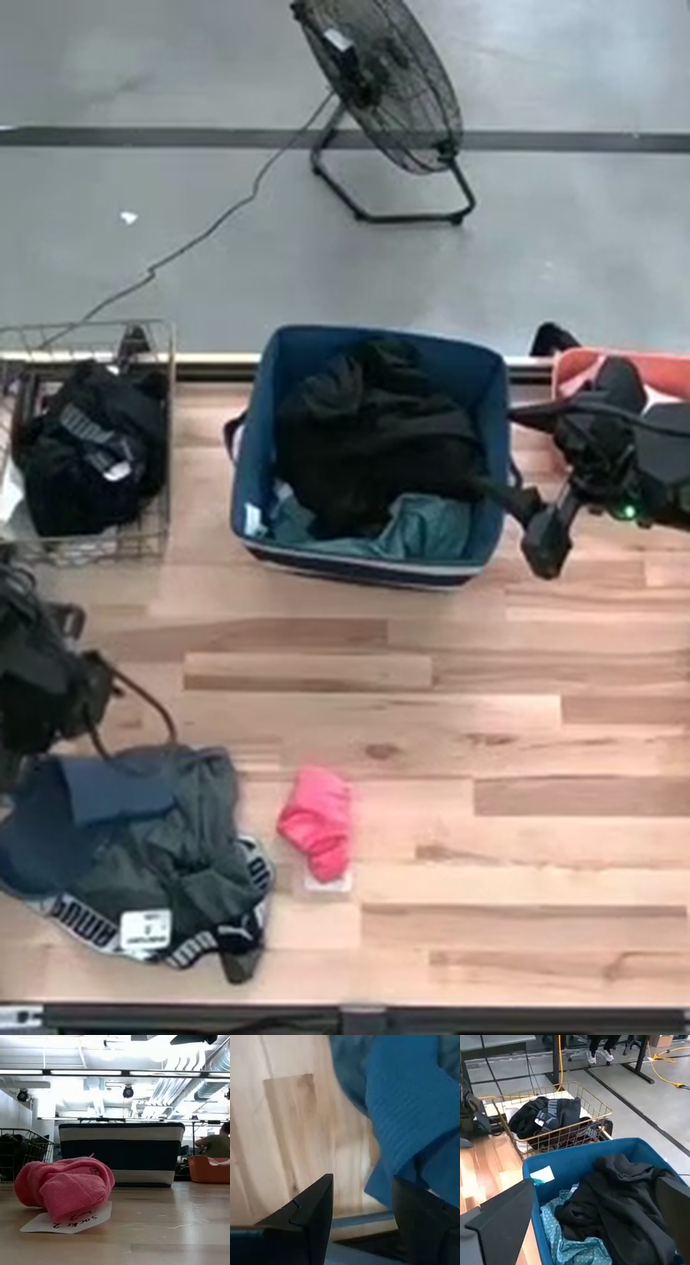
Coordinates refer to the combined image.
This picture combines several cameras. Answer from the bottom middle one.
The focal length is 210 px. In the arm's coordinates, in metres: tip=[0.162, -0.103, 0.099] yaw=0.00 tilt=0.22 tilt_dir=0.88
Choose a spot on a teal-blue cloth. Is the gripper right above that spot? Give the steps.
Teal-blue cloth: pixel (432, 1118)
Spot straight below the gripper: (340, 1152)
Gap right in the picture ≈ 0.058 m
Gap up in the picture ≈ 0.035 m
Picture right, in the arm's axes = (cos(yaw), sin(yaw)) = (cos(0.00), sin(0.00)) = (1.000, 0.000)
Picture up, in the arm's axes = (-sin(yaw), cos(yaw)) = (0.000, 1.000)
Move = gap right · picture right + gap up · picture up = 0.058 · (1.000, 0.000) + 0.035 · (0.000, 1.000) = (0.058, 0.035) m
Goal = tip + move = (0.162, -0.103) + (0.058, 0.035) = (0.220, -0.068) m
Length of the move = √(0.058² + 0.035²) = 0.068 m
Lined up (within 0.02 m)? 0.068 ≥ 0.02, so no
